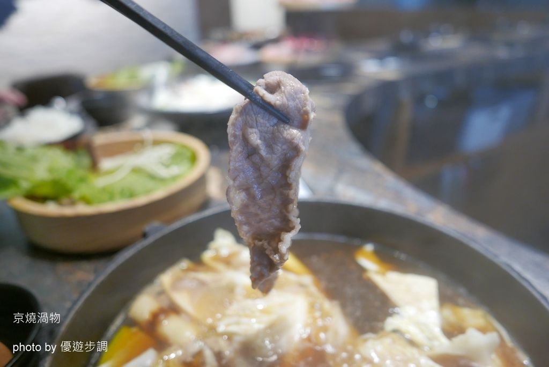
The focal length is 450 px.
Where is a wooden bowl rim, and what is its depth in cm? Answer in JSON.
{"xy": [133, 202], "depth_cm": 38.1}
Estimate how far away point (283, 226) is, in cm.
26.6
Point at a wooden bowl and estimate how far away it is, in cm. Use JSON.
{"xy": [117, 213], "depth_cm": 37.3}
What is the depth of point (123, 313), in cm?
31.4
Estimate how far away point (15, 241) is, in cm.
40.4
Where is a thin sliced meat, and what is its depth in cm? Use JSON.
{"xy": [268, 172], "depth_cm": 25.9}
